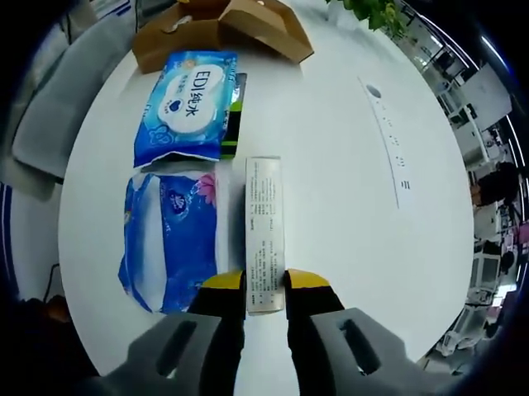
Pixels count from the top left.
Would you mind estimating how wide the long white carton is, in centimeters? Just the number.
Answer:
2.7
Depth estimate for the blue soft pack, please. Answer in centimeters. Just the number.
Answer:
11.0
For the log: distance between the long white carton at (264, 227) and the blue soft pack at (169, 238), in centimeters? Just the number.
Answer:
7.0
